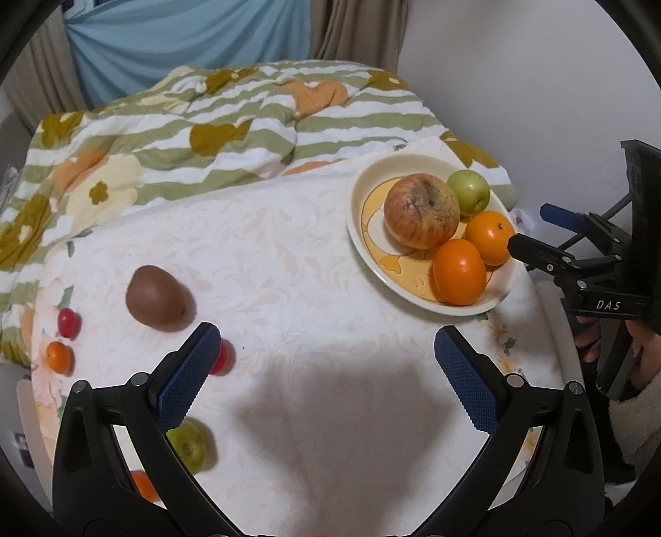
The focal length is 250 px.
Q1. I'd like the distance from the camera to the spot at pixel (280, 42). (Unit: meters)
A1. about 1.006 m

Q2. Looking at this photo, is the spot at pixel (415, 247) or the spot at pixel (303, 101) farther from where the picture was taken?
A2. the spot at pixel (303, 101)

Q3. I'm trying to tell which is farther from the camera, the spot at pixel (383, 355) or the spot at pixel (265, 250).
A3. the spot at pixel (265, 250)

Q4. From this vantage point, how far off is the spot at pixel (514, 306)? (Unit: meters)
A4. about 0.224 m

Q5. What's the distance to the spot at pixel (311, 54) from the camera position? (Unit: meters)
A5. about 1.063 m

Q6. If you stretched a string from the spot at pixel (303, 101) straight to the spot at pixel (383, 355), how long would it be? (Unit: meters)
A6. about 0.728 m

